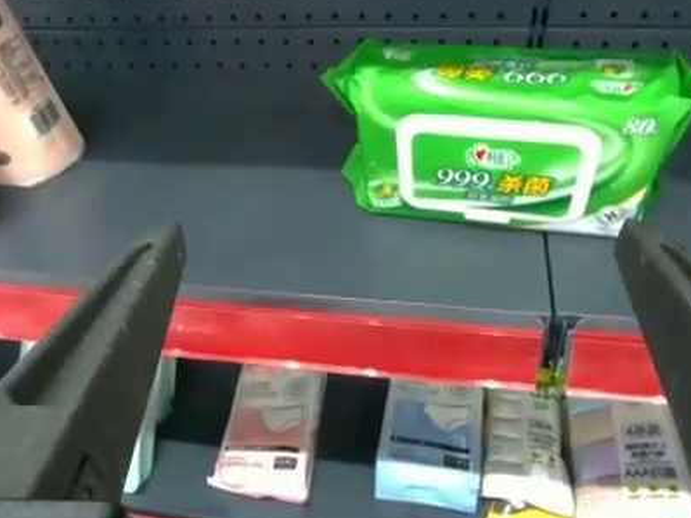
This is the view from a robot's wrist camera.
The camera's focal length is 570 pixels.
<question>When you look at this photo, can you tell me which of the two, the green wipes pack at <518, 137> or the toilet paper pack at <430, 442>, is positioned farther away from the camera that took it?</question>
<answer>The toilet paper pack</answer>
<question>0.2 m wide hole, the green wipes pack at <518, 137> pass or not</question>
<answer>Yes</answer>
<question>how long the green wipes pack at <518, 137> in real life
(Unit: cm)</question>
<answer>About 17.7 cm</answer>
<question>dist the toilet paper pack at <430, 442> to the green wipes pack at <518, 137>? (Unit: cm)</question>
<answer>About 44.7 cm</answer>
